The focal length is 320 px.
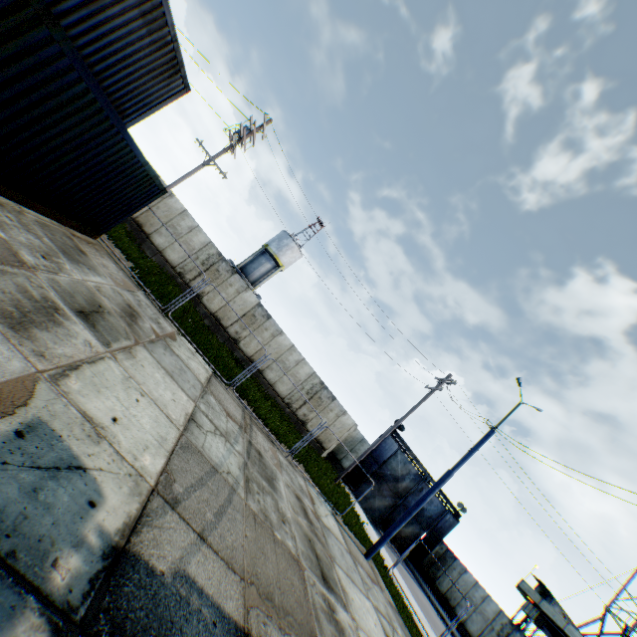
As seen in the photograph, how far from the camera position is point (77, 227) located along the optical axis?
9797 millimetres

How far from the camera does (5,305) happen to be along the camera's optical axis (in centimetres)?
437

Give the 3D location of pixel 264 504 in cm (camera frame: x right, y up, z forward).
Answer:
(-128, -438, 752)

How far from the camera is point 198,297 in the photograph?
2025 centimetres

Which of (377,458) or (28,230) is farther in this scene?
(377,458)

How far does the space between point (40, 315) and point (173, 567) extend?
4139 millimetres

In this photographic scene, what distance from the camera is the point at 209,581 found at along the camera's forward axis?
404cm

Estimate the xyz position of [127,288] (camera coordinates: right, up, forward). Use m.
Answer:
(-6.23, 0.99, 10.41)

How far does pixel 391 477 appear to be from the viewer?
89.6 feet

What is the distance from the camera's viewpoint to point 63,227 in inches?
353

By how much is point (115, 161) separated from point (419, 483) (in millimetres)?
30511

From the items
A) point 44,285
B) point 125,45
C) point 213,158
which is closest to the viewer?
point 44,285

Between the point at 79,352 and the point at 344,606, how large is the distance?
7938 mm

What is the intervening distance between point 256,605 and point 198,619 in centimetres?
139

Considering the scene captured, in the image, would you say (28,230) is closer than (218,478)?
No

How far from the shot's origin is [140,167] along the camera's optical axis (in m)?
9.34

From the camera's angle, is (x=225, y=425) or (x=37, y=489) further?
(x=225, y=425)

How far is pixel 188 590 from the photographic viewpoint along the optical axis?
3.64 m

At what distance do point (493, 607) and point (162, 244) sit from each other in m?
34.0

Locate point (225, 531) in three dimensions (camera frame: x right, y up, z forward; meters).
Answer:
(-1.52, -3.48, 5.19)

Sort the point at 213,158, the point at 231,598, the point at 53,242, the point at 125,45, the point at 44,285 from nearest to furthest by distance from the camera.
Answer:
the point at 231,598
the point at 44,285
the point at 53,242
the point at 125,45
the point at 213,158

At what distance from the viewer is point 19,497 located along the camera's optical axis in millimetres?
2729

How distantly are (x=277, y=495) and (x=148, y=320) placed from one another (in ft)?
21.0
